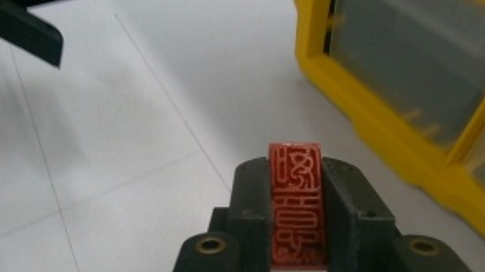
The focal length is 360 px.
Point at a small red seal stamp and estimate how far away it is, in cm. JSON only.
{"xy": [293, 206], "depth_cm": 9.4}
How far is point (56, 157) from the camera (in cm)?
23.8
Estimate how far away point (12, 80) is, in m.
0.284
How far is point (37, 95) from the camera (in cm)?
27.4
